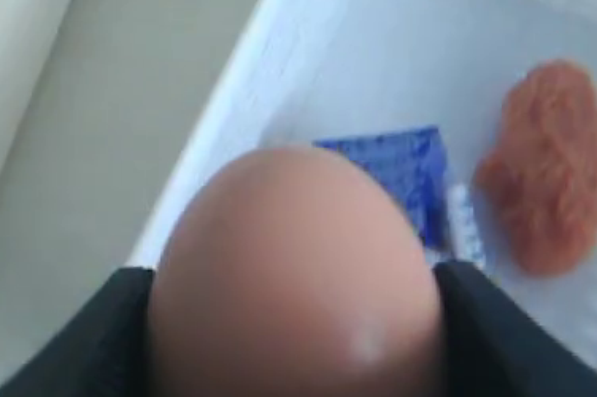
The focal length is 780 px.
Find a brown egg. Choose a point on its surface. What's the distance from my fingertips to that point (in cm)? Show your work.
Where the fingertips would meet: pixel (293, 324), depth ≈ 12.0 cm
Brown egg: pixel (297, 337), depth ≈ 8.9 cm
Forward = object depth - fingertip depth = 8.9 - 12.0 = -3.1 cm
Right of the fingertips ≈ 0.0 cm
Down from the fingertips ≈ -0.7 cm
Distance = √(forward² + right² + down²) = √((-3.1)² + 0.0² + (-0.7)²) = 3.2 cm
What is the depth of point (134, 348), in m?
0.100
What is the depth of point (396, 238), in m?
0.102
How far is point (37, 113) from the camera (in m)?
0.299
